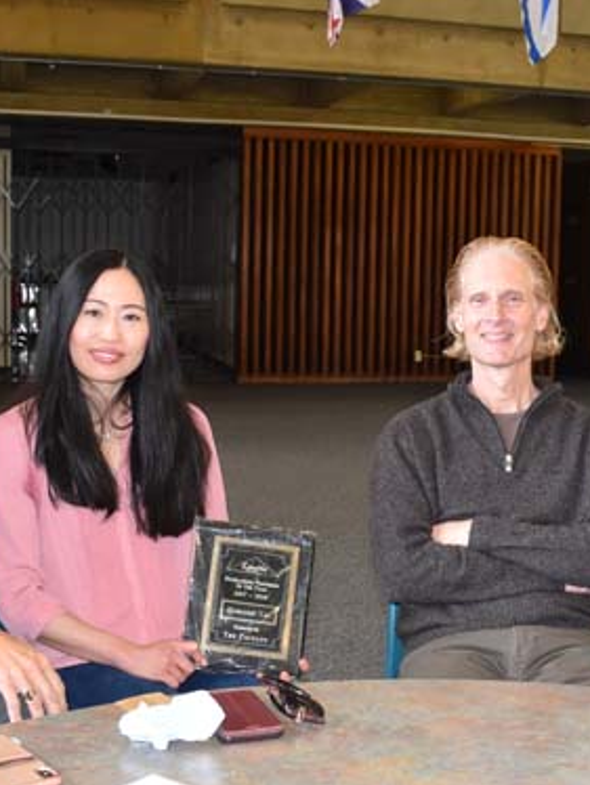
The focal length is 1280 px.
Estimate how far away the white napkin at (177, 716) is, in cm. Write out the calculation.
Edges: (120, 733), (223, 711)
Actual size ≈ 12.6 cm
Apparent size = √((223 − 120)² + (733 − 711)²) = 105 px
Distance from the camera = focal length × actual size / apparent size = 1280 × 12.6 / 105 = 153.6 cm
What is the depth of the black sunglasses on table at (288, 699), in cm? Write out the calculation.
Edges: (263, 674), (321, 724)
Actual size ≈ 9.8 cm
Apparent size = √((321 − 263)² + (724 − 674)²) = 77 px
Distance from the camera = focal length × actual size / apparent size = 1280 × 9.8 / 77 = 162.9 cm
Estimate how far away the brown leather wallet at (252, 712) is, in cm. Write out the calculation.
Edges: (217, 730), (285, 730)
Actual size ≈ 8.4 cm
Apparent size = 285 − 217 = 68 px
Distance from the camera = focal length × actual size / apparent size = 1280 × 8.4 / 68 = 158.1 cm
